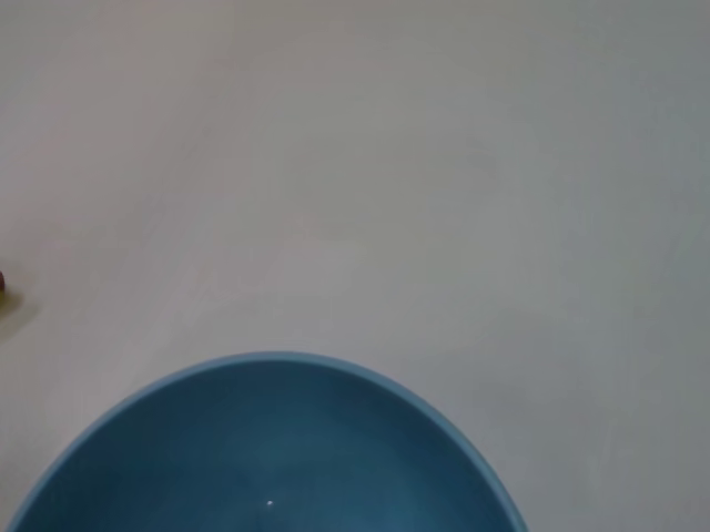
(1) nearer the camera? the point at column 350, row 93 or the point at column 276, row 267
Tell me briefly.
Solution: That would be the point at column 276, row 267.
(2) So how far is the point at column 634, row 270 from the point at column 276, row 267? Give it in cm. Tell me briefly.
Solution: 16 centimetres
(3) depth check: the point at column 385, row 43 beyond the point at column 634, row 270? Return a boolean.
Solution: True
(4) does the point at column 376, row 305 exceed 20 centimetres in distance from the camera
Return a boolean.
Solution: True
